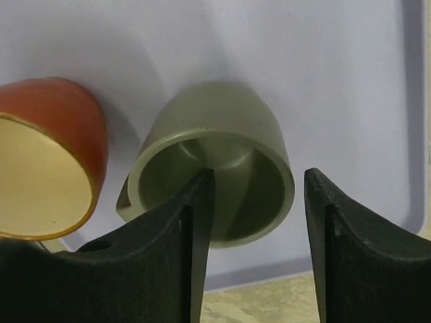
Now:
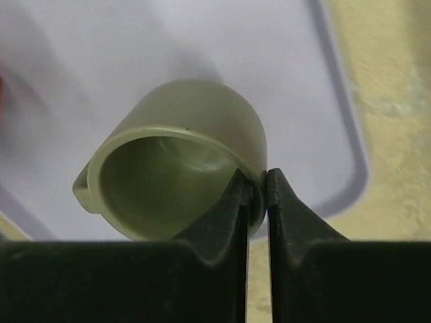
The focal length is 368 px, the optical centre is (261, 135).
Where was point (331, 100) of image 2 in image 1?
[402, 150]
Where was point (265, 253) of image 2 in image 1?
[300, 282]
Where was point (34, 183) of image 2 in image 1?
hidden
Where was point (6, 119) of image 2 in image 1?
hidden
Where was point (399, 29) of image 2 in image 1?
out of view
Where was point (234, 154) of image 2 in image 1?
moved
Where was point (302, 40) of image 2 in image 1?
[389, 94]
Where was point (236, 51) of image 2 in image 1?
[323, 98]
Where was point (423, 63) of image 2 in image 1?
out of view
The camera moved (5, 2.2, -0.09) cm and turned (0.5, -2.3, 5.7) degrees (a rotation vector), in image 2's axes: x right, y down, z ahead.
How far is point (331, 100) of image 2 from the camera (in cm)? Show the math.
Same point in image 1: (402, 150)
Lens distortion: small
Without the rotation = (402, 150) rotated by (-0.5, 2.3, -5.7) degrees = (420, 138)
Parallax in x = 420 - 331 = 89 px
Pixels from centre = 420 - 261 = 159 px
Depth = (focal length × move right - pixels from centre × move ahead) / parallax = (368 × 5 - 159 × (-0.09)) / 89 = (1840 - (-14.31)) / 89 = 1854.31 / 89 = 20.8 cm
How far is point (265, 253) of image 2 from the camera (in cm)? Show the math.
Same point in image 1: (300, 282)
Lens distortion: small
Without the rotation = (300, 282) rotated by (-0.5, 2.3, -5.7) degrees = (330, 281)
Parallax in x = 330 - 265 = 65 px
Pixels from centre = 330 - 261 = 69 px
Depth = (focal length × move right - pixels from centre × move ahead) / parallax = (368 × 5 - 69 × (-0.09)) / 65 = (1840 - (-6.21)) / 65 = 1846.21 / 65 = 28.4 cm
